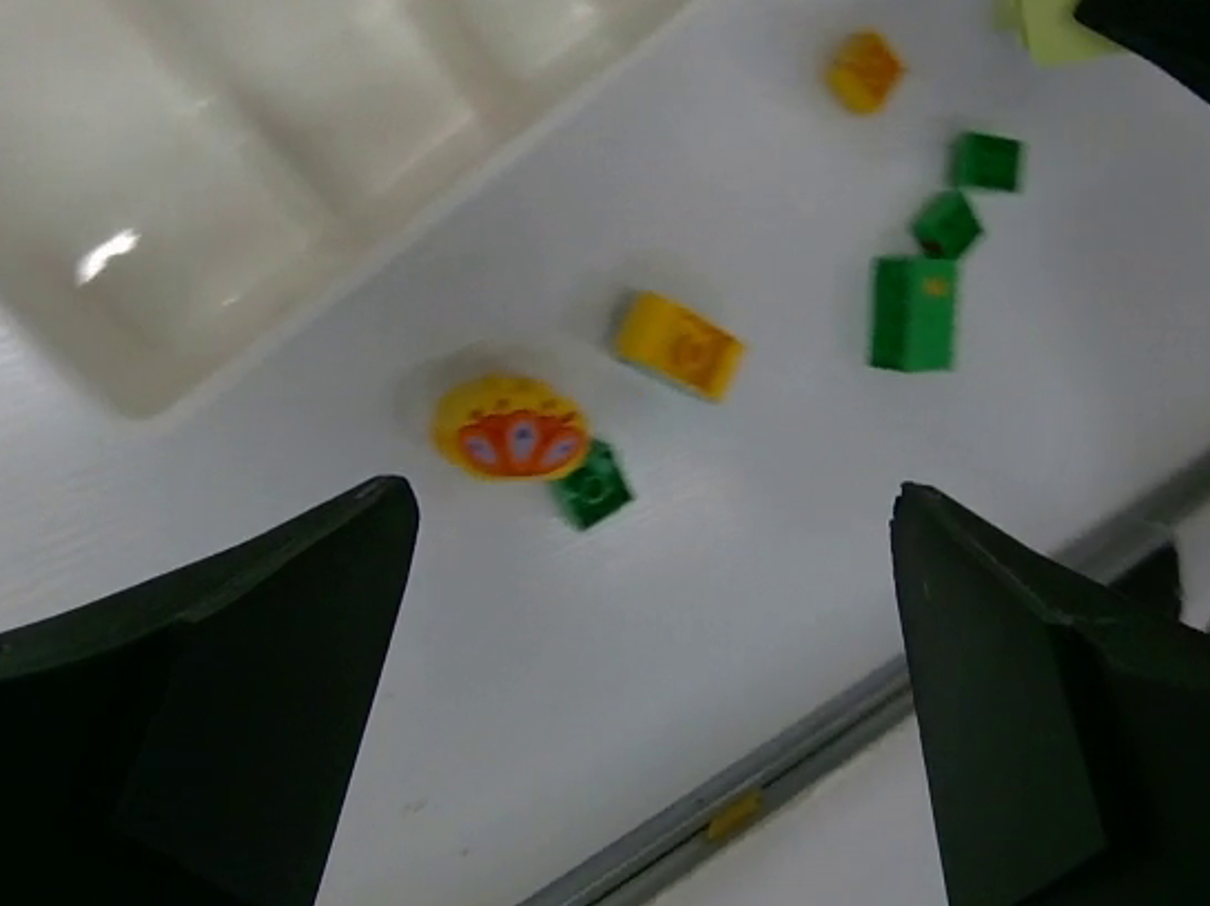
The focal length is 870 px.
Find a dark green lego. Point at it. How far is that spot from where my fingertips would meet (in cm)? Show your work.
Where the fingertips would meet: at (638, 502), depth ≈ 14.9 cm
Dark green lego: at (592, 495), depth ≈ 41.1 cm
Ahead = object depth - fingertip depth = 41.1 - 14.9 = 26.2 cm
Right of the fingertips ≈ -3.2 cm
Down from the fingertips ≈ 2.6 cm
Straight-line distance = √(ahead² + right² + down²) = √(26.2² + (-3.2)² + 2.6²) = 26.5 cm
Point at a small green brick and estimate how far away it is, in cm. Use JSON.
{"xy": [947, 229], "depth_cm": 50.1}
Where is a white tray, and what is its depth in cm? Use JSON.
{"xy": [233, 69], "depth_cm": 32.3}
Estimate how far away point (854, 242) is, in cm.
49.3
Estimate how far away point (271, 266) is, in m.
0.340
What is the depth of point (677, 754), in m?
0.483
